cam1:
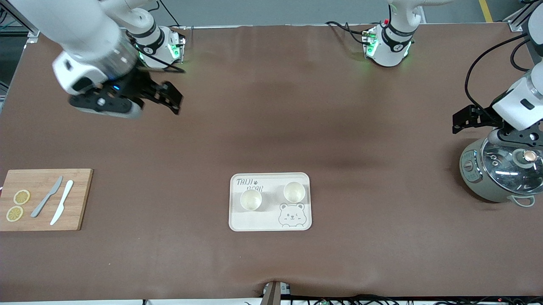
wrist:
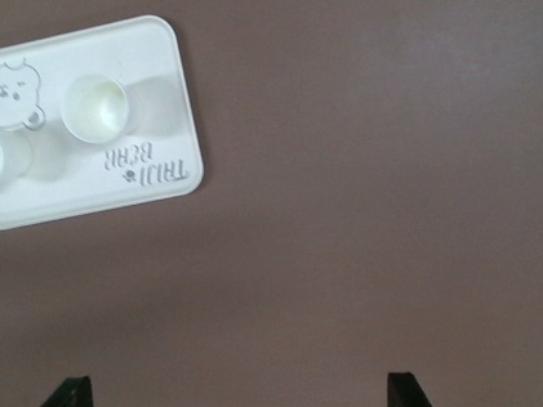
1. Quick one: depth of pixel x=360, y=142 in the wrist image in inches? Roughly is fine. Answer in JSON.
{"estimate_in": 24}
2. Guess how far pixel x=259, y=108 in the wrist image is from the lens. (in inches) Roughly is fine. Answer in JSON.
{"estimate_in": 24}
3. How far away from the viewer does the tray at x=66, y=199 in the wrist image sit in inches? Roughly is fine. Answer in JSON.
{"estimate_in": 26}
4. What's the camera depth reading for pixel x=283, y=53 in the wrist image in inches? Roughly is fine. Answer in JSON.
{"estimate_in": 24}
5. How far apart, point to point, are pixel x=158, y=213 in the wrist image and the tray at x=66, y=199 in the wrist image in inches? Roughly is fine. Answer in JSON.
{"estimate_in": 5}
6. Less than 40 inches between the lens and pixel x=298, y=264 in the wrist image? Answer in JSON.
{"estimate": true}
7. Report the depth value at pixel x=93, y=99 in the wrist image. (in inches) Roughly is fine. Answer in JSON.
{"estimate_in": 24}
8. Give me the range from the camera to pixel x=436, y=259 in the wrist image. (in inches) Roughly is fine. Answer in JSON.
{"estimate_in": 24}
